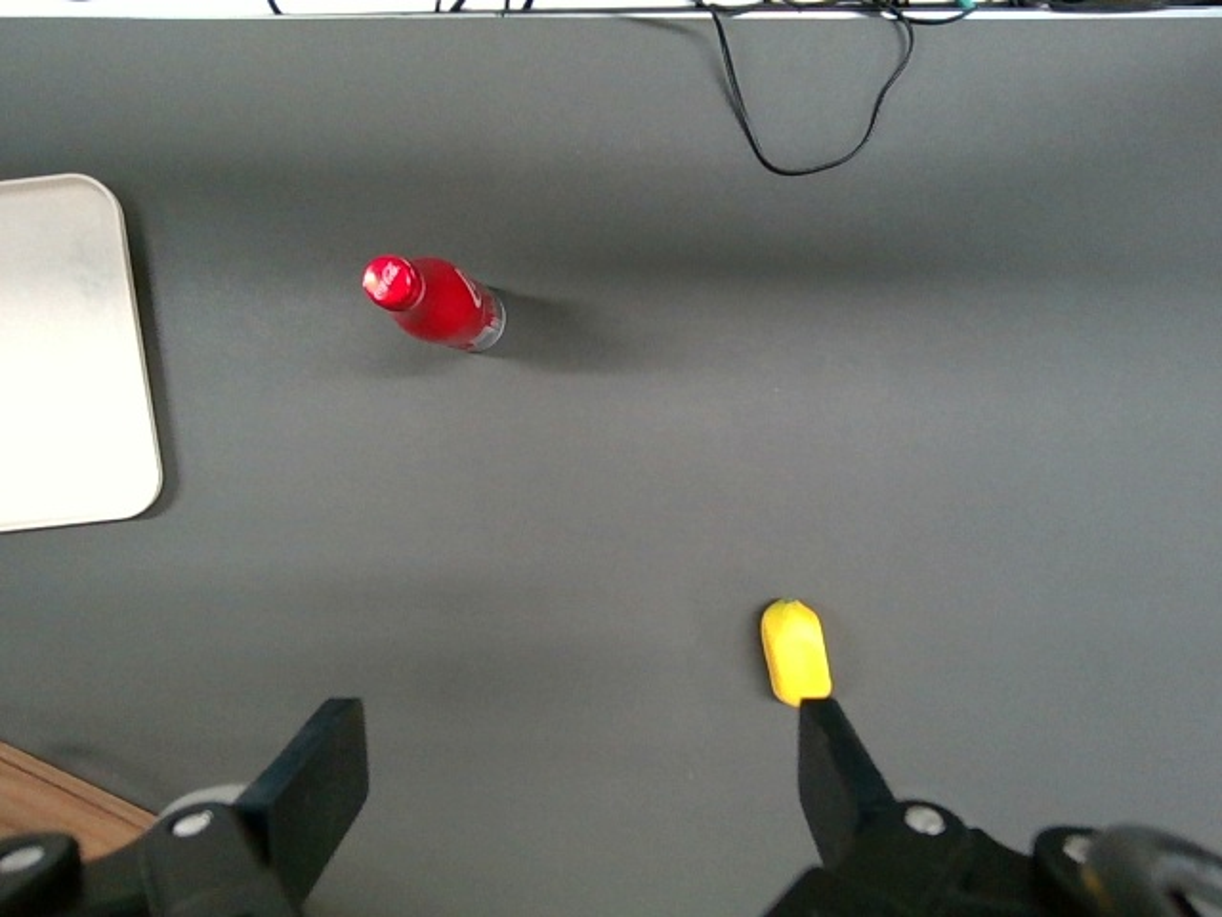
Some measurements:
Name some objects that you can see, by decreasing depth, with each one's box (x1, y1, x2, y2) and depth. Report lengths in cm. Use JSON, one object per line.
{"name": "yellow object", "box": [760, 600, 832, 707], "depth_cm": 58.4}
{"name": "red bottle", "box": [363, 256, 504, 352], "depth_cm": 43.6}

